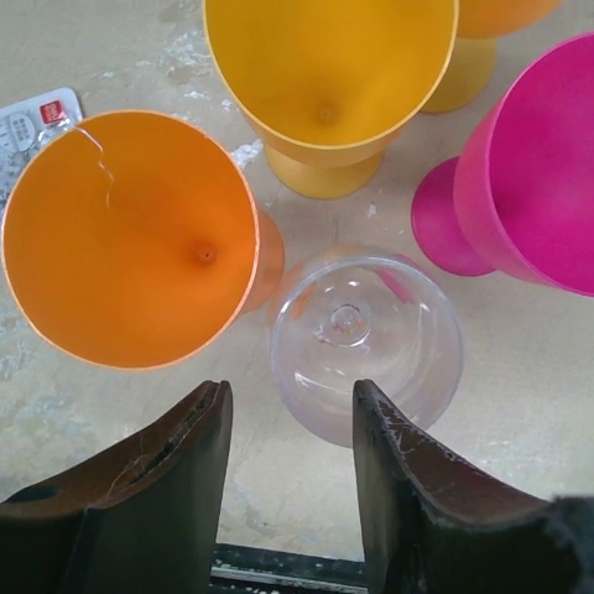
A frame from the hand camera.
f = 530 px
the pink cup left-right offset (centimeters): right 12.8
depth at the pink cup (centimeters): 24.2
